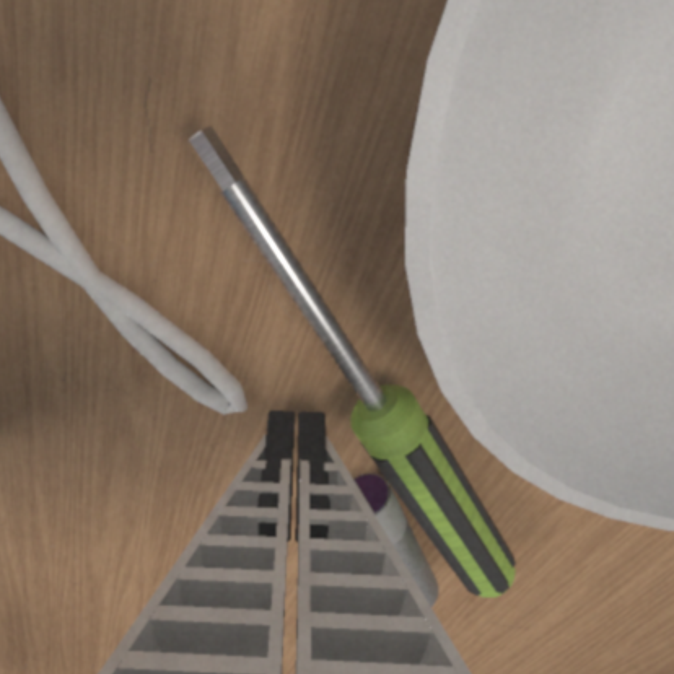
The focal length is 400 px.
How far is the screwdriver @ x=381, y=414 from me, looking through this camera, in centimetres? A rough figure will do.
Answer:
approximately 9 cm
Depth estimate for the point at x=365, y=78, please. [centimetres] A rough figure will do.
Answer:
approximately 7 cm
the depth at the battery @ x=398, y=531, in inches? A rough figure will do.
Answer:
approximately 5 in
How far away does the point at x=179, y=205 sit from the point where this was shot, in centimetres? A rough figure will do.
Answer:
approximately 8 cm
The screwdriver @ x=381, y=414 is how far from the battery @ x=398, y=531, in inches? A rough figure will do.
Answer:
approximately 2 in
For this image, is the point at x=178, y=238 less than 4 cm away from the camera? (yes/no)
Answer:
no
